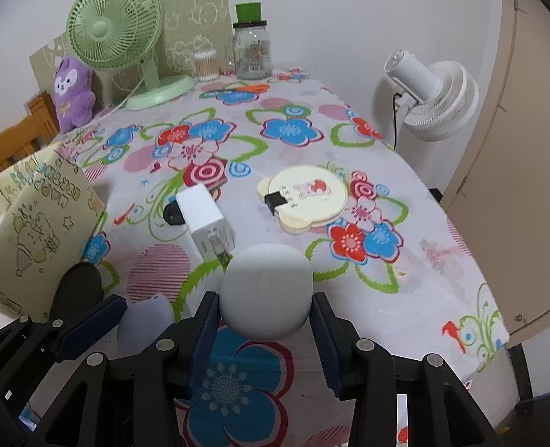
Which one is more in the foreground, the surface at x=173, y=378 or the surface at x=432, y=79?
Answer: Of the surface at x=173, y=378 and the surface at x=432, y=79, the shallower in depth is the surface at x=173, y=378.
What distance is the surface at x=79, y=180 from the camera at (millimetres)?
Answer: The surface at x=79, y=180 lies at roughly 179 millimeters from the camera.
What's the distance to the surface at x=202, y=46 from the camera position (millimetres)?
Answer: The camera depth at the surface at x=202, y=46 is 488 millimeters.
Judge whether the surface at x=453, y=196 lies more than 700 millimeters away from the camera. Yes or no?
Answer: yes
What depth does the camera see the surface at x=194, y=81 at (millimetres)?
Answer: The range from the camera to the surface at x=194, y=81 is 486 millimeters.
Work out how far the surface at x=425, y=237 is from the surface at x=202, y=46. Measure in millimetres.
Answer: The surface at x=202, y=46 lies at a distance from the surface at x=425, y=237 of about 645 millimeters.
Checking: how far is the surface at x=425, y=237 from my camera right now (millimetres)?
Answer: The range from the camera to the surface at x=425, y=237 is 190 millimeters.
